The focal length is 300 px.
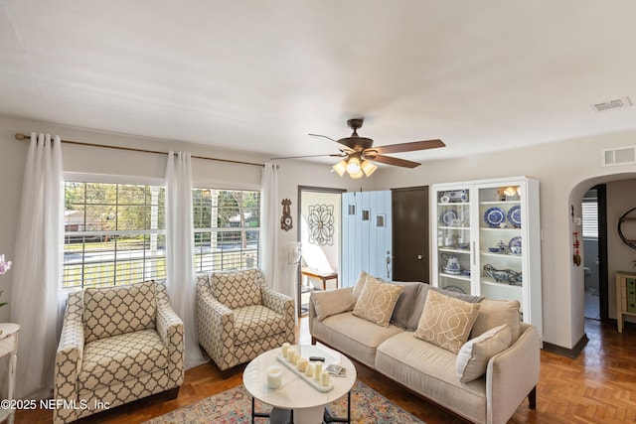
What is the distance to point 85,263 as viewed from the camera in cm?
301

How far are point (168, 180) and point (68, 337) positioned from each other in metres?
1.67

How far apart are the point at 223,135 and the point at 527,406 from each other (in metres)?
3.68

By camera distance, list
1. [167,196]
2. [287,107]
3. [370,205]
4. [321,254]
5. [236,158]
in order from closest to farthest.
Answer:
[287,107] → [167,196] → [236,158] → [370,205] → [321,254]

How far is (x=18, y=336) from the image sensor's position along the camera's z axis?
2535 mm

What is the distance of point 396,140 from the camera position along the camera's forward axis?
10.9ft

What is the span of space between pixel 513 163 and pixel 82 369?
4793mm

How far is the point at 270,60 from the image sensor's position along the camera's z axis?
165 centimetres

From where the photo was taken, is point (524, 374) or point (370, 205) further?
point (370, 205)

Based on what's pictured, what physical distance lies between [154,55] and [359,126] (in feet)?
5.30

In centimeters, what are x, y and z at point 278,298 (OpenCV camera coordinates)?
(-45, 99, 343)

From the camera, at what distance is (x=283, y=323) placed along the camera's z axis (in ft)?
10.7

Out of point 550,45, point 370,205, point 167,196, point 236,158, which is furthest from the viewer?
point 370,205

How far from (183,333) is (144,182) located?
1.69 metres

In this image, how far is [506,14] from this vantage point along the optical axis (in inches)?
50.0

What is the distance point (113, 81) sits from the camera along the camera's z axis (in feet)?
6.29

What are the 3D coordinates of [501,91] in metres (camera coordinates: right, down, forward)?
(1.26, -0.82, 2.06)

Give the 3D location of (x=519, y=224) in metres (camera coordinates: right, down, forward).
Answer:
(2.39, 0.15, 3.57)

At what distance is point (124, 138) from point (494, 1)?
3.37m

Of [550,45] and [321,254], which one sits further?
[321,254]

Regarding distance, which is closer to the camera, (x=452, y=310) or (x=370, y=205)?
(x=452, y=310)

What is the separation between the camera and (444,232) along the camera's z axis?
4.29 m

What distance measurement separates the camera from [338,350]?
9.84 ft
